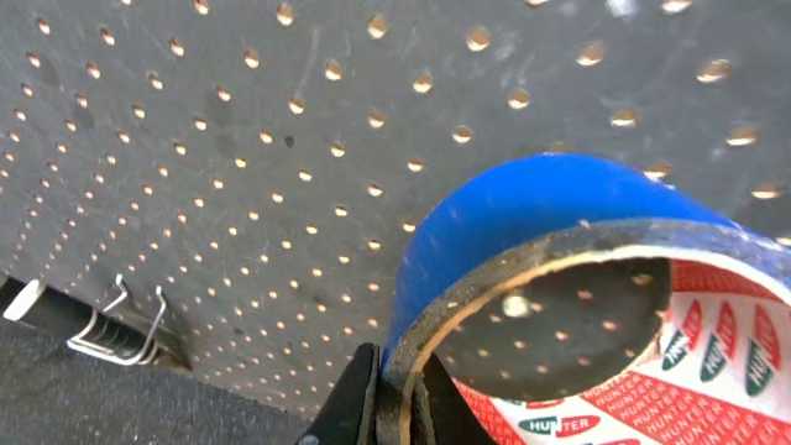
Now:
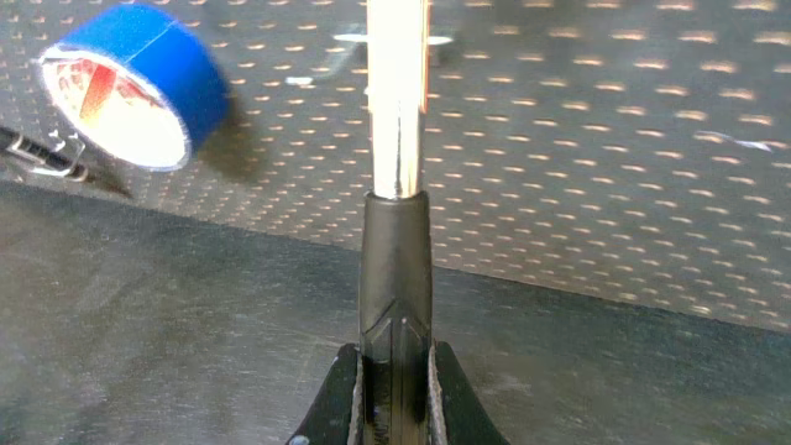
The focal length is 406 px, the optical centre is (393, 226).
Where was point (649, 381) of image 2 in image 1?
out of view
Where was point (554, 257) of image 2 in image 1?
out of view
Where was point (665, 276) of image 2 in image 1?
out of view
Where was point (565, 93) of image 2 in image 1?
out of view
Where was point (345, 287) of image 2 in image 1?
out of view
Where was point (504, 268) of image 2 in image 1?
out of view
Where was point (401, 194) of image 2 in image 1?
moved
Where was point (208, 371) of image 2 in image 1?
out of view
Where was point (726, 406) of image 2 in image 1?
out of view
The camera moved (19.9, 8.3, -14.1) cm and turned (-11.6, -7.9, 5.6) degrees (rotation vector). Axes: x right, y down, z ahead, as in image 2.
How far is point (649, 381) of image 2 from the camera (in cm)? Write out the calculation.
In image 1: out of view, so can't triangulate
Estimated depth: about 30.7 cm
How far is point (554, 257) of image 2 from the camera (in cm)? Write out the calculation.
In image 1: out of view, so can't triangulate
Estimated depth: about 31.8 cm
